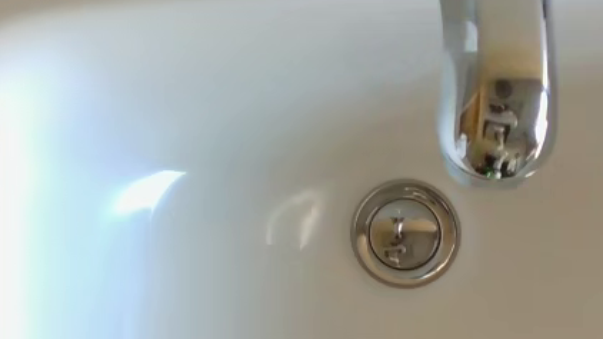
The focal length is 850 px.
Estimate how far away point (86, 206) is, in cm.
37.2
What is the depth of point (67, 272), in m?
0.37
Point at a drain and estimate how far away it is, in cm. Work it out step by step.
Location: (406, 226)
Edge pixels: (352, 234), (459, 234)
Apparent span = 459 - 352 = 107 px
Real span ≈ 5.5 cm
Distance from the camera = focal length * real span / apparent span = 850 * 5.5 / 107 = 43.7 cm
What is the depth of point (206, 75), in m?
0.36
